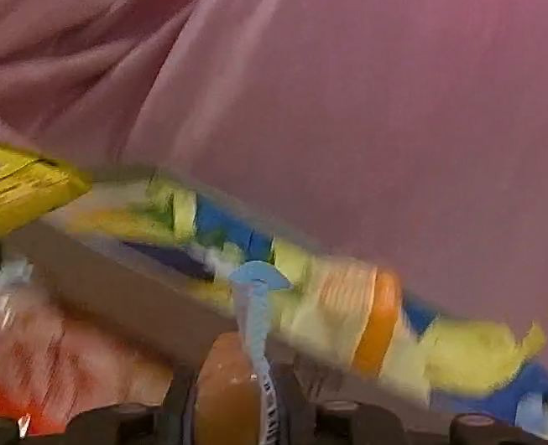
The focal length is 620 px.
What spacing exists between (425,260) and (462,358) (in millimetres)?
115

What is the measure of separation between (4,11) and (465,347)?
439mm

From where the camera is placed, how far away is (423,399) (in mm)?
259

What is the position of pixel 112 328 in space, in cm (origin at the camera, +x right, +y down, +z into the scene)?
(-7.6, 5.0, 28.4)

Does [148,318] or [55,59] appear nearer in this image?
[148,318]

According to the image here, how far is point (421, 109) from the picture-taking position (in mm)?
526

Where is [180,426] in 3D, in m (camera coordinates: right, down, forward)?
(-0.015, 0.033, 0.095)

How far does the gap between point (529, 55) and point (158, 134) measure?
1.134 ft

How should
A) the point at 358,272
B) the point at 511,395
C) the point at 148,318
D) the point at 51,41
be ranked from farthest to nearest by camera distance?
the point at 51,41, the point at 511,395, the point at 358,272, the point at 148,318

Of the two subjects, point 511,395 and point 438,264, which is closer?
point 511,395

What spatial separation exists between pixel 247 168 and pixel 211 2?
14.5 cm

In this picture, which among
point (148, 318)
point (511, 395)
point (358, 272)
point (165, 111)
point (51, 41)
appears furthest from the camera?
point (165, 111)

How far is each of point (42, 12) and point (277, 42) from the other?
19.2 centimetres

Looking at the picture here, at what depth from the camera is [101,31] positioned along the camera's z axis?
1.665 feet

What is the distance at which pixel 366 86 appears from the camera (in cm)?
51.6

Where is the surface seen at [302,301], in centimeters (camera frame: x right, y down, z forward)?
(1.3, 3.6, 28.4)

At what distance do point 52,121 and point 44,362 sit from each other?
285 mm

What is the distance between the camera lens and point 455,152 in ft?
1.77

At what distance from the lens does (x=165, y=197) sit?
1.665ft

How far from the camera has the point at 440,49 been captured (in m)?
0.51

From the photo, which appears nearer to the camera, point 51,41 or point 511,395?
point 511,395

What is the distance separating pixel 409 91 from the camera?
0.52 m

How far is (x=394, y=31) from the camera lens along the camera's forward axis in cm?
50.4
